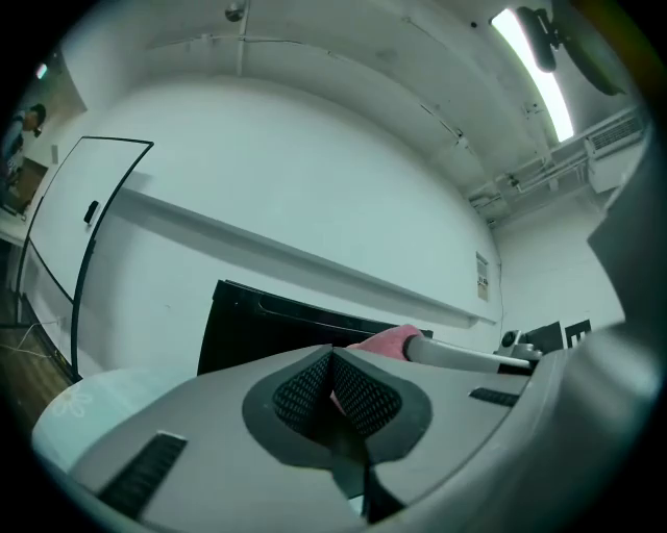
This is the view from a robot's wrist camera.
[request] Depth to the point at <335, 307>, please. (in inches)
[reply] 34.0
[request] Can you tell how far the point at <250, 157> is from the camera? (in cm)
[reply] 71.8
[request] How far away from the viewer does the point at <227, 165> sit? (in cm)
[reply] 66.5
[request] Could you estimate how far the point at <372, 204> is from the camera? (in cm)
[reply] 94.5
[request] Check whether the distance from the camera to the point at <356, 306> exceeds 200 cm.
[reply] no
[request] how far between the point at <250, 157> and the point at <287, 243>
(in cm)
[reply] 55.8
